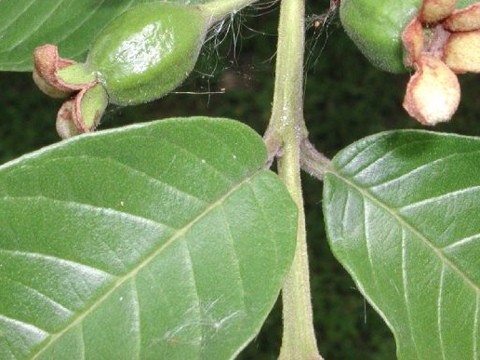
**Question:** How wide should I open the fingers to get around the small green fruit @ <147, 51>, in cm?
**Answer:** 1.7cm

**Question:** What's the distance from my viewpoint to the small green fruit @ <147, 51>, in cm?
**Answer:** 22.2cm

